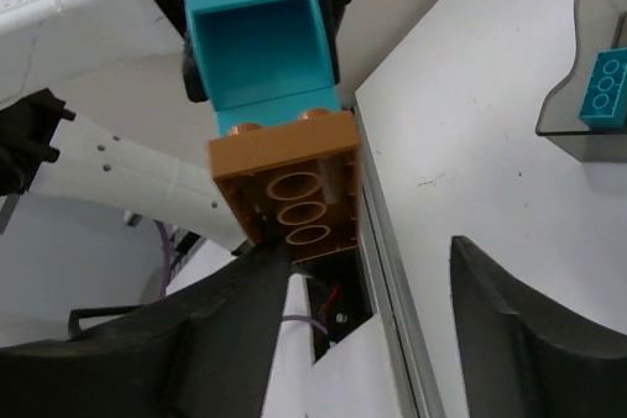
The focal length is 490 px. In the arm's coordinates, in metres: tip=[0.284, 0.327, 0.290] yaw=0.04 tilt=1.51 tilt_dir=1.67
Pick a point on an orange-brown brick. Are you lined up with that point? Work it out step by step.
Orange-brown brick: pixel (290, 192)
Spot straight below the gripper: (367, 244)
Gap right in the picture ≈ 0.015 m (measured in the arm's xy plane; from this camera angle, the point appears left of the landing spot)
Gap up in the picture ≈ -0.007 m (measured in the arm's xy plane; from this camera angle, the point appears above the landing spot)
Picture right, in the arm's axes = (cos(yaw), sin(yaw)) = (cos(0.04), sin(0.04)) = (0.999, 0.040)
Picture up, in the arm's axes = (-sin(yaw), cos(yaw)) = (-0.040, 0.999)
Move = gap right × picture right + gap up × picture up = 0.015 × (0.999, 0.040) + (-0.007) × (-0.040, 0.999) = (0.015, -0.006) m
Target = tip + move = (0.284, 0.327) + (0.015, -0.006) = (0.299, 0.321) m
Distance to move = √(0.015² + (-0.006)²) = 0.016 m
Lined up (within 0.02 m)? 0.016 < 0.02, so yes
